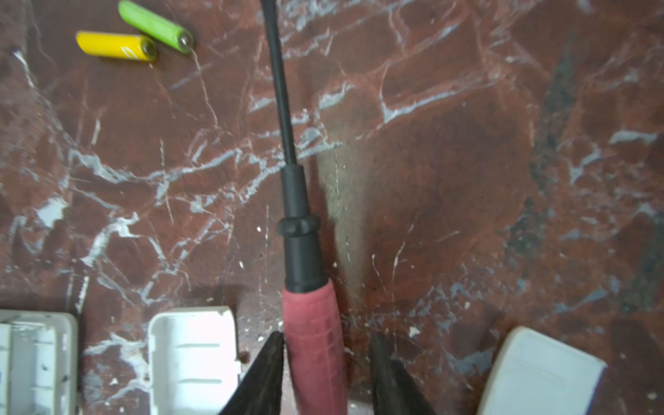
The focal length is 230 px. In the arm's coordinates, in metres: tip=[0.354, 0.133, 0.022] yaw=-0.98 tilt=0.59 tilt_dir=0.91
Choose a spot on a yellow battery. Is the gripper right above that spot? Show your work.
Yellow battery: at (111, 45)
Where the gripper would land: (320, 343)
Gap right in the image ≈ -0.113 m
Gap up in the image ≈ 0.135 m
Image right, in the arm's axes = (cos(yaw), sin(yaw)) = (cos(-0.98), sin(-0.98)) = (0.557, -0.830)
Image up, in the arm's axes = (-sin(yaw), cos(yaw)) = (0.830, 0.557)
Move = gap right × image right + gap up × image up = -0.113 × (0.557, -0.830) + 0.135 × (0.830, 0.557) = (0.049, 0.169) m
Target = tip + move = (0.354, 0.133) + (0.049, 0.169) = (0.403, 0.302) m
Length of the move = √(0.049² + 0.169²) = 0.176 m
Lined up (within 0.02 m)? 0.176 ≥ 0.02, so no
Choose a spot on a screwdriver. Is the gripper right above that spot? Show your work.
Screwdriver: at (312, 323)
Where the gripper would land: (320, 343)
Gap right in the image ≈ 0.000 m
Gap up in the image ≈ 0.012 m
Image right, in the arm's axes = (cos(yaw), sin(yaw)) = (cos(-0.98), sin(-0.98)) = (0.557, -0.830)
Image up, in the arm's axes = (-sin(yaw), cos(yaw)) = (0.830, 0.557)
Move = gap right × image right + gap up × image up = 0.000 × (0.557, -0.830) + 0.012 × (0.830, 0.557) = (0.010, 0.007) m
Target = tip + move = (0.354, 0.133) + (0.010, 0.007) = (0.364, 0.140) m
Length of the move = √(0.010² + 0.007²) = 0.012 m
Lined up (within 0.02 m)? 0.012 < 0.02, so yes
